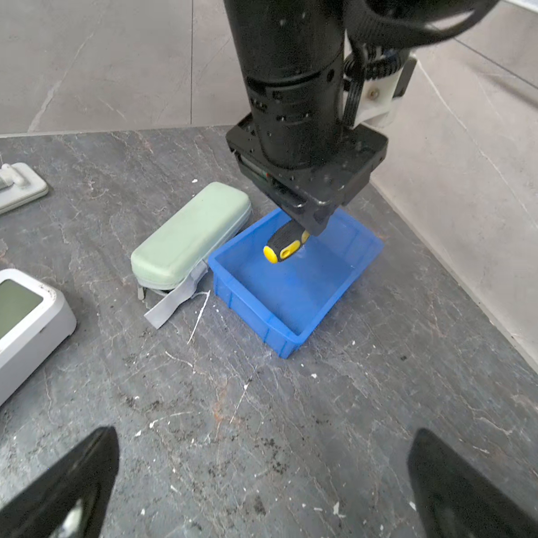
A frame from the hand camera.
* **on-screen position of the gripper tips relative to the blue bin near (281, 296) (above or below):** below
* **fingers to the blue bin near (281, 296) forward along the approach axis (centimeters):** 26.1
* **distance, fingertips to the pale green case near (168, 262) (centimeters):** 26.9
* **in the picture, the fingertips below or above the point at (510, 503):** above
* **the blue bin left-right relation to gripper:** right
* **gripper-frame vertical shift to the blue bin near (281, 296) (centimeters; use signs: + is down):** 11.5
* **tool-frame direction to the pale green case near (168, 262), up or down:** down
